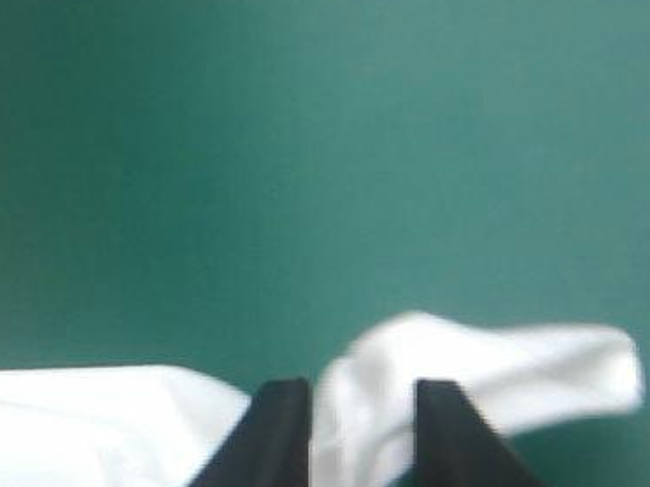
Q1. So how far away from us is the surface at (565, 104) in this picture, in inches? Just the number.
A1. 9.1

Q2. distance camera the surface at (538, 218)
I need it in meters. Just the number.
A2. 0.223

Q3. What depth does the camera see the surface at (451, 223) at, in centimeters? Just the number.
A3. 22.9

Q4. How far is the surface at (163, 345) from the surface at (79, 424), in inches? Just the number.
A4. 1.2

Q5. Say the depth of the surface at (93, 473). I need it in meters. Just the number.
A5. 0.228

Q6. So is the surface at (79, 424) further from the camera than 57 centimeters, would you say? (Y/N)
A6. N.

